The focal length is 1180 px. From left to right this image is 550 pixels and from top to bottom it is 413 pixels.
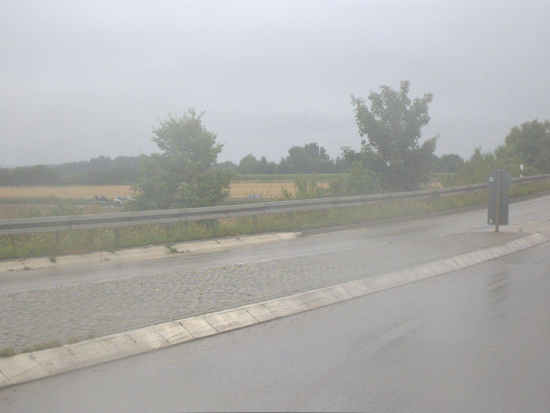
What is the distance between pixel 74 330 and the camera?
36.9 feet

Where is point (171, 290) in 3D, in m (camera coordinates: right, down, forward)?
(-1.32, 1.07, 15.01)

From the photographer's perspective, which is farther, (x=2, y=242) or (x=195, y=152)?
(x=195, y=152)

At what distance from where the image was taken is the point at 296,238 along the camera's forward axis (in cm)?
3056

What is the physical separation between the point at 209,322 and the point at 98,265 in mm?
10663

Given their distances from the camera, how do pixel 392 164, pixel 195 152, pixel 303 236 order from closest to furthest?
pixel 303 236 < pixel 195 152 < pixel 392 164

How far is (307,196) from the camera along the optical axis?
39.2 meters

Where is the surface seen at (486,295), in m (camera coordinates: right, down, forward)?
(3.01, 1.26, 16.80)

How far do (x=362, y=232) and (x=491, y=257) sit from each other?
10692 millimetres

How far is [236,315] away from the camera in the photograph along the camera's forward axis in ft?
42.0

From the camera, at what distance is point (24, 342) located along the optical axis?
10.2 m

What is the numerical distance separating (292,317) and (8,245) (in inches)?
418

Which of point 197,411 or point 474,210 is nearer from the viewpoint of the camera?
point 197,411

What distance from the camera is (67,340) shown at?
10347mm

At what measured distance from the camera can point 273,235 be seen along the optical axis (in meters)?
30.2

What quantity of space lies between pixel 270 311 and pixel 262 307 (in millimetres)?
129

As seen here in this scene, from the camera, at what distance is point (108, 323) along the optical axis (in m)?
11.7

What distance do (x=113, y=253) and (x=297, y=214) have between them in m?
9.59

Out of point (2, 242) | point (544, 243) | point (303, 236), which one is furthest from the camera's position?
point (303, 236)

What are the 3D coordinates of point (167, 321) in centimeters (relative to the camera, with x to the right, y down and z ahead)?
(-109, 116, 1194)

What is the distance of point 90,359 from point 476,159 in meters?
61.8

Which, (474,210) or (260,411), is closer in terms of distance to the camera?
(260,411)

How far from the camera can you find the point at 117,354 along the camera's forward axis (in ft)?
34.5
